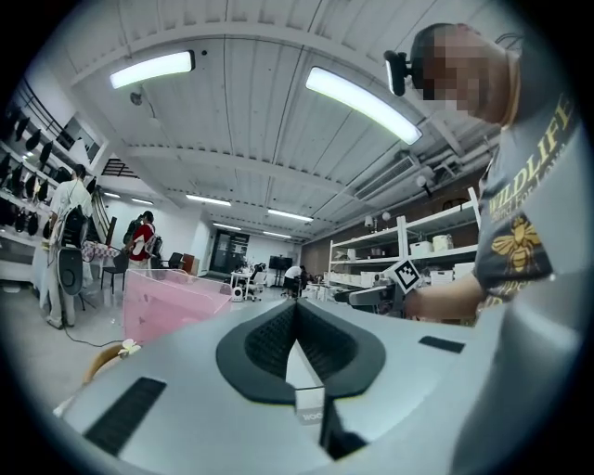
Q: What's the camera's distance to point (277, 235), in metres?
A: 5.079 metres.
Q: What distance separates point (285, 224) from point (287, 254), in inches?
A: 46.9 inches.
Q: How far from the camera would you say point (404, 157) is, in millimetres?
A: 1258 millimetres.
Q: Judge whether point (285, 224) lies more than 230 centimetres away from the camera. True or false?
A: True.
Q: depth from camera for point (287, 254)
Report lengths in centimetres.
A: 545.2 centimetres.
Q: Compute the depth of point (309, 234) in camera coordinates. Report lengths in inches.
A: 204.7 inches.
